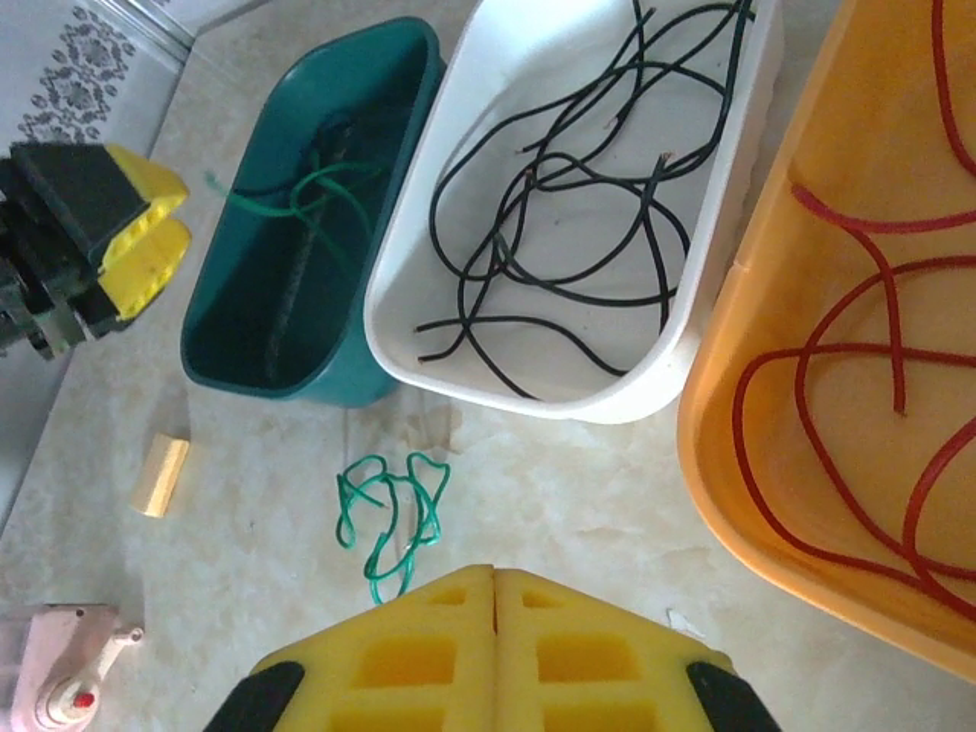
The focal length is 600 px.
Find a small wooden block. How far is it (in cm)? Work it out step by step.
Position in the image: (168, 453)
Edges: (145, 513), (172, 438)
Apparent size = sqrt((172 - 145)**2 + (513 - 438)**2) = 80 px
Real size ~ 5.8 cm
Depth = focal length * real size / apparent size = 600 * 5.8 / 80 = 43.5 cm
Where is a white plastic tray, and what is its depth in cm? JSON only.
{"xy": [523, 54], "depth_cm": 34.5}
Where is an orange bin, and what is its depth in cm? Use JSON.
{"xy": [865, 144], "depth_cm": 24.0}
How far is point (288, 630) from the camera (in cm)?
34.8
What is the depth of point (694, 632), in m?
0.23
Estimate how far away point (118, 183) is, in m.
0.27
